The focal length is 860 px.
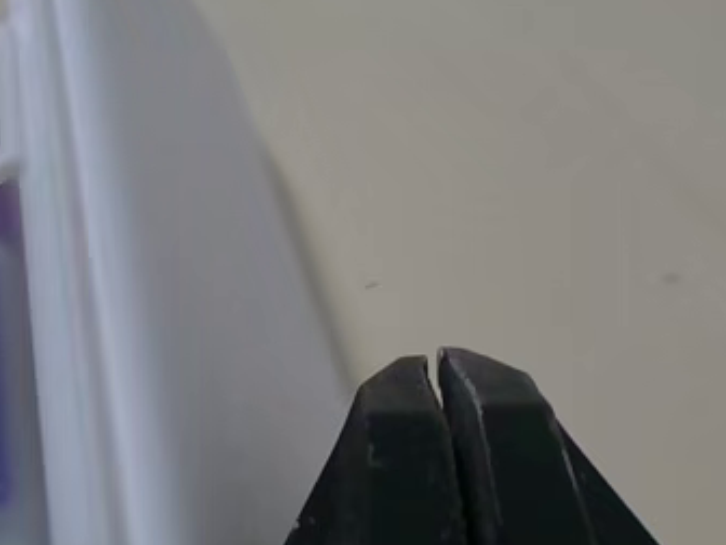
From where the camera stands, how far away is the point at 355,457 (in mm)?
73

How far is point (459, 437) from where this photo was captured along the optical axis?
0.077m

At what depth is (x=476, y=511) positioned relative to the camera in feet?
0.222

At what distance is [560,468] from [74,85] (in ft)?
0.283

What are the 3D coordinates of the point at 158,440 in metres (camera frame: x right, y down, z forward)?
(-0.021, 0.017, 0.087)

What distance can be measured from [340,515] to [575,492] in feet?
0.062

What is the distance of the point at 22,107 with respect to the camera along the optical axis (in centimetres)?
12.3

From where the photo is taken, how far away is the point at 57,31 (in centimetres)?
12.6

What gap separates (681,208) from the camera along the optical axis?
0.256 metres

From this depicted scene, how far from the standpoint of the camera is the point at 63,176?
11.0 centimetres

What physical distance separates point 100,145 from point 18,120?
0.063ft

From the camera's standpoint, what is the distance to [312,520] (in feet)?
0.227

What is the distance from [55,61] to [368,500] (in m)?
0.086

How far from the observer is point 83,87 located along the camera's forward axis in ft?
0.391

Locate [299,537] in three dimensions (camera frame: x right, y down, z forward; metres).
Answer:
(-0.005, 0.021, 0.068)

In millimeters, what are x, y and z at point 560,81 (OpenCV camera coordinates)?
(67, -65, 292)
